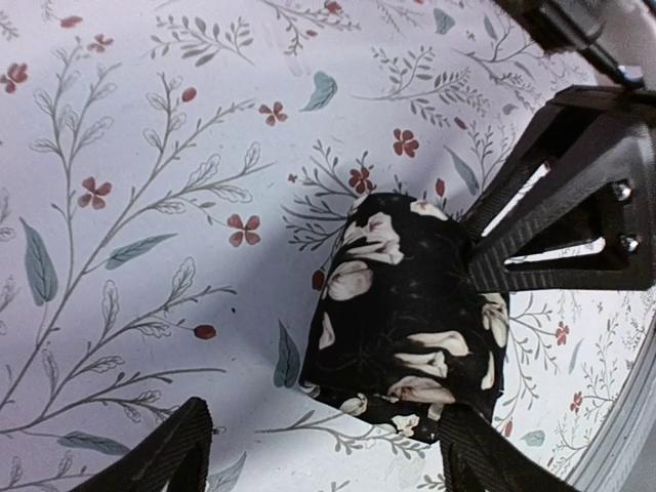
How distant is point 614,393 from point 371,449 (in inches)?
10.37

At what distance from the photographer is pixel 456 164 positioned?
182 millimetres

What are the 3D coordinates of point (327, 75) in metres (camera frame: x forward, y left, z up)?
(0.161, -0.001, 0.083)

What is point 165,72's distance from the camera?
0.132 meters

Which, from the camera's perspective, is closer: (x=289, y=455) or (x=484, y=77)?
(x=289, y=455)

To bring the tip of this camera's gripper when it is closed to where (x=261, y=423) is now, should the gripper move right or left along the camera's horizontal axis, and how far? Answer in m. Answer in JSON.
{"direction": "left", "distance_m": 0.025}

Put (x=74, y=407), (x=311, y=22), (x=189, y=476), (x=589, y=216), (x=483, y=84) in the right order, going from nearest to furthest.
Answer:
1. (x=189, y=476)
2. (x=74, y=407)
3. (x=589, y=216)
4. (x=311, y=22)
5. (x=483, y=84)

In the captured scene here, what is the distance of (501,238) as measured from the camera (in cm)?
10.8

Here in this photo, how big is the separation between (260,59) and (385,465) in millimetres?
200

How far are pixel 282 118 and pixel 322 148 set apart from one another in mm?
22

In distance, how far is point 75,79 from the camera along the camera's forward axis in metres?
0.116

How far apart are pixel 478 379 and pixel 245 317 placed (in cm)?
8.5

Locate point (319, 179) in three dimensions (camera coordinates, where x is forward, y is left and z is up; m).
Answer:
(0.150, 0.002, 0.026)

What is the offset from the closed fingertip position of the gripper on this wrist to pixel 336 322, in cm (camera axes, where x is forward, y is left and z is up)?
(0.5, -0.3, 2.8)

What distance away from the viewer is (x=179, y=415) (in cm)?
7.9

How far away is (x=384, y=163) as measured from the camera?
164mm

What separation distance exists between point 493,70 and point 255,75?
0.178 m

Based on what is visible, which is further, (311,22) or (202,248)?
(311,22)

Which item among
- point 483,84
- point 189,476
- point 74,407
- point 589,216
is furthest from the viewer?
point 483,84

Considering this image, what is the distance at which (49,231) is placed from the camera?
0.106 meters

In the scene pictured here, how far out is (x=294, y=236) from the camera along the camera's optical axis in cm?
14.1

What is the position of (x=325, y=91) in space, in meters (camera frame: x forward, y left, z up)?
(0.159, 0.000, 0.072)

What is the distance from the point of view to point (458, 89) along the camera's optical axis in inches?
7.72

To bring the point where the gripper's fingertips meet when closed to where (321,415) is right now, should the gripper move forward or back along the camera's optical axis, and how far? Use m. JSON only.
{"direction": "forward", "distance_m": 0.038}

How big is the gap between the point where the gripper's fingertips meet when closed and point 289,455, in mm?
49

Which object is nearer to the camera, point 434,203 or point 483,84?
point 434,203

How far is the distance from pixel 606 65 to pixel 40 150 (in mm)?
221
